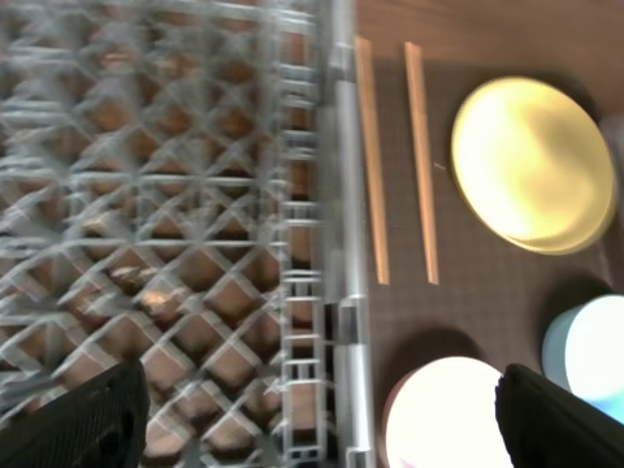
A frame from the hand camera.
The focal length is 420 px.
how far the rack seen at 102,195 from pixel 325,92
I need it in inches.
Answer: 7.9 inches
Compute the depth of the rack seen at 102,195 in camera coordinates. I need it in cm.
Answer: 34.6 centimeters
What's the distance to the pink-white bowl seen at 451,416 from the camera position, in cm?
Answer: 36.2 centimeters
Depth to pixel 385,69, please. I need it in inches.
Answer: 16.9 inches
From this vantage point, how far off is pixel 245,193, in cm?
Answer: 36.6 centimeters
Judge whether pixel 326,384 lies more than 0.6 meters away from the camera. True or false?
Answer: False
